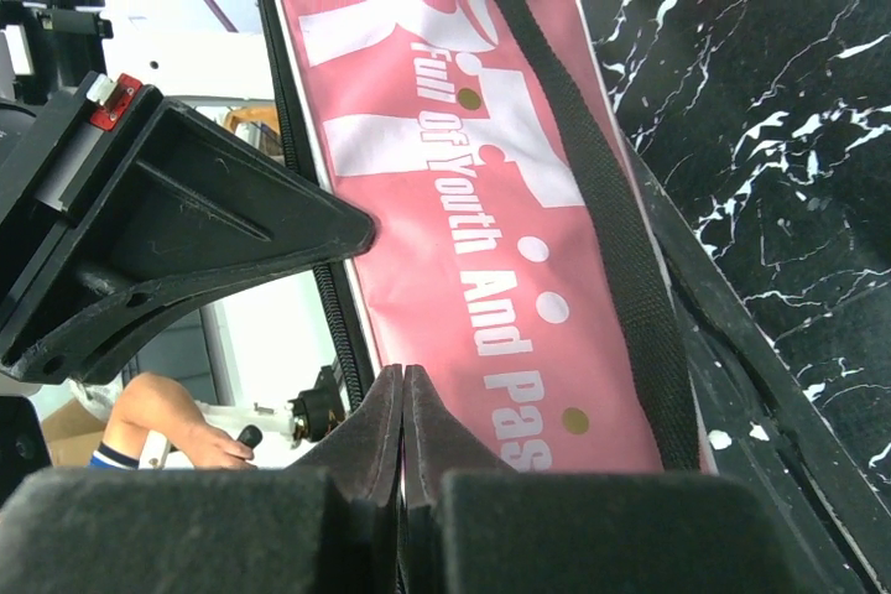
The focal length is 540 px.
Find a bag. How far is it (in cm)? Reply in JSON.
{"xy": [447, 118], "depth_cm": 20.6}
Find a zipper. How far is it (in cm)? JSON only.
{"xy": [331, 275], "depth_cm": 19.0}
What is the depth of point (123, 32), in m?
0.419
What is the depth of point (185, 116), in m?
0.176
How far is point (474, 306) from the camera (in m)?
0.177
